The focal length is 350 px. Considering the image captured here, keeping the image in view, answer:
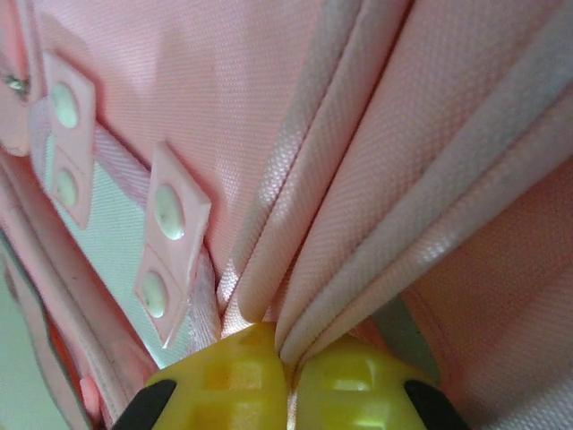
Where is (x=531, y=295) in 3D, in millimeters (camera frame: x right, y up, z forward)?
(44, -14, 62)

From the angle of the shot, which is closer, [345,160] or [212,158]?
[345,160]

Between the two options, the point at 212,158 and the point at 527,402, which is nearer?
the point at 527,402

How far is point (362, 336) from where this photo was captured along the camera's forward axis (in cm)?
8.1

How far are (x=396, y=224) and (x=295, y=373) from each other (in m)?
0.036

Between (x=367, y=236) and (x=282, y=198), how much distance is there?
0.019 meters

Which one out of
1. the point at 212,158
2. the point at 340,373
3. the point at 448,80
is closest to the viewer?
the point at 448,80

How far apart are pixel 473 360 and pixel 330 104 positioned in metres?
0.056

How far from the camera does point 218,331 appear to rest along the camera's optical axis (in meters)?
0.101

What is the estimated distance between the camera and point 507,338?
0.208 ft

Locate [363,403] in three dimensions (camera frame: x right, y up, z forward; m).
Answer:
(0.013, -0.032, 0.059)

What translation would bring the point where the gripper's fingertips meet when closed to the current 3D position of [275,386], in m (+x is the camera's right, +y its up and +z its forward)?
(-0.003, 0.003, -0.031)

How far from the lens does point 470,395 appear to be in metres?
0.067

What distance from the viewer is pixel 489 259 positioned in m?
0.063

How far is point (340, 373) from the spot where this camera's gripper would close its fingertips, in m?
0.028

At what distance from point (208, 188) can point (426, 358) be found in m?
0.068

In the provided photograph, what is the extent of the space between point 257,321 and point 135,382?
103mm

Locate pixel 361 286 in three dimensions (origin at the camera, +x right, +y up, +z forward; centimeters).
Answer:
(1.3, -1.2, 6.1)

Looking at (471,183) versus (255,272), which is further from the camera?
(255,272)

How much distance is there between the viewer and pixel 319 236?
0.219 feet

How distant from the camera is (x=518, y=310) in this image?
2.48 inches

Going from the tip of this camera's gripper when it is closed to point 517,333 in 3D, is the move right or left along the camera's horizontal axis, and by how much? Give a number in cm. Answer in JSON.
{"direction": "right", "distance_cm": 4.0}

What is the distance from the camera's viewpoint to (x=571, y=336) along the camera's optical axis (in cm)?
5.6

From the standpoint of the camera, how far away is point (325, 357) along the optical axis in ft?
0.235

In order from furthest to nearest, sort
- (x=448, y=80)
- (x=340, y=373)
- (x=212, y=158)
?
1. (x=212, y=158)
2. (x=340, y=373)
3. (x=448, y=80)
